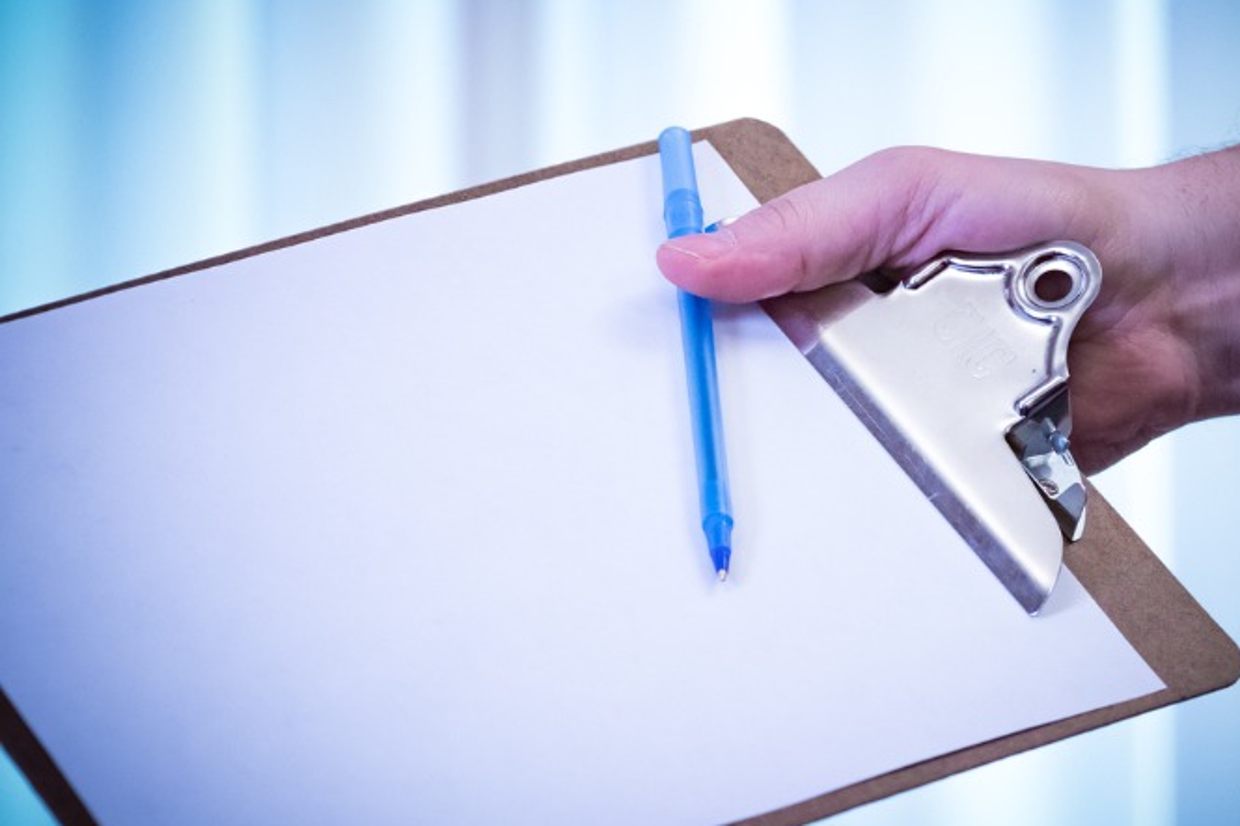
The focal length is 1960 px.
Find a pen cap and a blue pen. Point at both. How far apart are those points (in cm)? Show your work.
Pen cap: pixel (679, 183), depth ≈ 66.4 cm
Blue pen: pixel (700, 355), depth ≈ 61.5 cm
Difference in the image plane ≈ 6.0 cm
Depth difference = 66.4 − 61.5 = 4.9 cm
Total distance = √(difference in the image plane² + depth difference²) = √(6.0² + 4.9²) = 7.7 cm
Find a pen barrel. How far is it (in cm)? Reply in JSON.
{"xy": [705, 407], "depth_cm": 59.8}
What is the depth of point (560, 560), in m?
0.568
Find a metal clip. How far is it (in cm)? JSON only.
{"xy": [966, 392], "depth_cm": 60.6}
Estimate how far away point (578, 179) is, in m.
0.690
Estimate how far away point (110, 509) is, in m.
0.579
